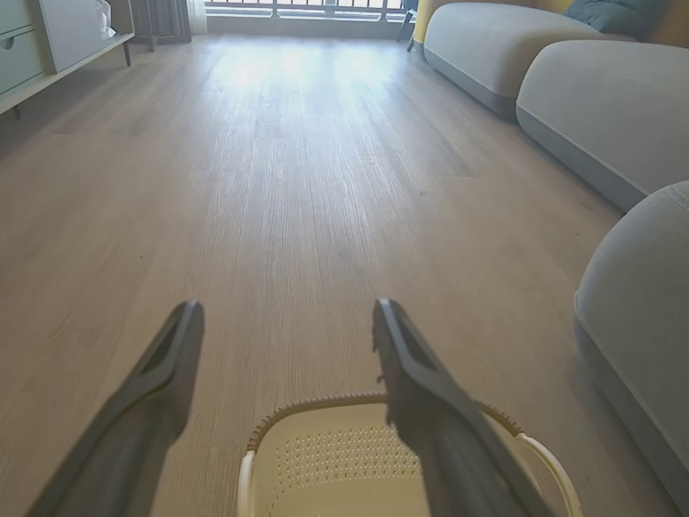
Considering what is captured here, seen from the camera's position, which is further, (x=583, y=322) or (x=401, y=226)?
(x=401, y=226)

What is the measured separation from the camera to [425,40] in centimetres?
255.0

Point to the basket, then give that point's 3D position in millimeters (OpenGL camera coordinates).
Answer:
(305, 504), at (-47, -295, -515)

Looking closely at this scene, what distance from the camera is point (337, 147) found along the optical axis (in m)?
1.47

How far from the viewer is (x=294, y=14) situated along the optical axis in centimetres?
323.2

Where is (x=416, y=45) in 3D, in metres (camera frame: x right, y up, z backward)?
(0.474, 1.421, -2.966)

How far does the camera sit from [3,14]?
114.9 cm

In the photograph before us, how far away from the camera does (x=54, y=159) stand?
4.163ft

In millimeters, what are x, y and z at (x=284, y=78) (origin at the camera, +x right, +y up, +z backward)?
(-306, 903, -2173)

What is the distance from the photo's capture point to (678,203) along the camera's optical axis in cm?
56.2

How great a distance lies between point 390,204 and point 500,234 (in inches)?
10.95

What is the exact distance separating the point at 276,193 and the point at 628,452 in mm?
912

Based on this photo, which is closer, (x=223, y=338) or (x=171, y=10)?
(x=223, y=338)

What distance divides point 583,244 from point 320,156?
77.4 centimetres

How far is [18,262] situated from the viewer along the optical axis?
846 millimetres

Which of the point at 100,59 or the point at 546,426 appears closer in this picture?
the point at 546,426

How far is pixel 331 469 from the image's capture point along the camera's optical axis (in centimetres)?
53.0

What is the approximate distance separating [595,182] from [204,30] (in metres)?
2.86
